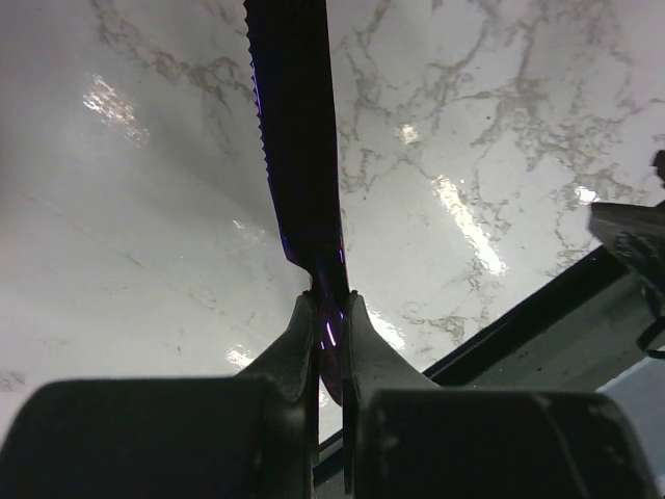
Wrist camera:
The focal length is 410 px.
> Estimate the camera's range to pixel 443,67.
approx. 5.7 inches
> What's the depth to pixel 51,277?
approx. 5.8 inches
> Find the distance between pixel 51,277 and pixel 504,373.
approx. 10.3 inches
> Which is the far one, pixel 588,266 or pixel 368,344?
pixel 588,266
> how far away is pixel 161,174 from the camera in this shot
approx. 5.4 inches
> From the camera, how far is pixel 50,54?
approx. 4.3 inches
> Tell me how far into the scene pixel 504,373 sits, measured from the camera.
approx. 10.8 inches
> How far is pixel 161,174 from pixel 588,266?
approx. 9.3 inches
